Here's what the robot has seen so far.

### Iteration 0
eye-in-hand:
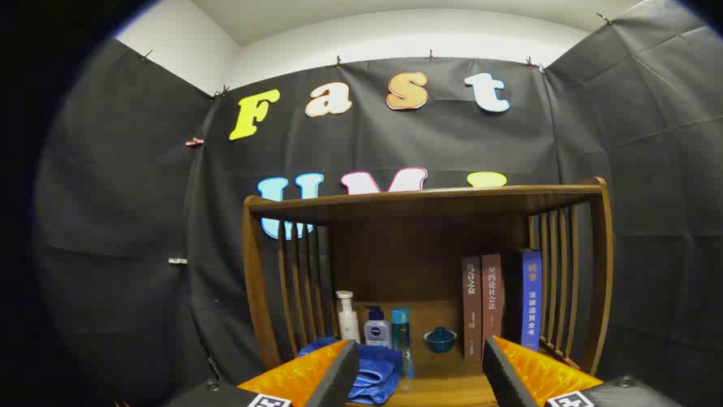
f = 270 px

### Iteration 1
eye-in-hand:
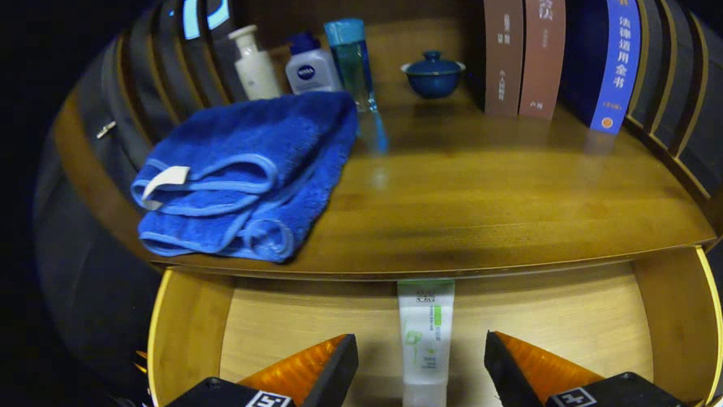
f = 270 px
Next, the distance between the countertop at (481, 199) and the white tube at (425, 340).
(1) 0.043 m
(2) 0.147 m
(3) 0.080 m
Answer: (2) 0.147 m
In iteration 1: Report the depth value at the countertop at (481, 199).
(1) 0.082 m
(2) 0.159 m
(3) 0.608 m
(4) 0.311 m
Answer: (2) 0.159 m
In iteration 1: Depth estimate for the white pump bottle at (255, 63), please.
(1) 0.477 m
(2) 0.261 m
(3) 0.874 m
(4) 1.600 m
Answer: (2) 0.261 m
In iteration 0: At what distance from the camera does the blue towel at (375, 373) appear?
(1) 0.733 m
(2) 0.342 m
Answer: (2) 0.342 m
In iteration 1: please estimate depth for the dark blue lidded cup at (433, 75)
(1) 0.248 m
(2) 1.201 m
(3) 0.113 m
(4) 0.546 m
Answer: (1) 0.248 m
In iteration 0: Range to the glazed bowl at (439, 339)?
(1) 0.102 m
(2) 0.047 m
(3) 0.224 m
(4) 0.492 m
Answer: (4) 0.492 m
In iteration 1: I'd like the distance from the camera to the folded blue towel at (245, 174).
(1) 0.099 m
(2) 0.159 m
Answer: (2) 0.159 m
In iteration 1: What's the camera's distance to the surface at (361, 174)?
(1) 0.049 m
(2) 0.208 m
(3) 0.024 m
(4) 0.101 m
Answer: (2) 0.208 m
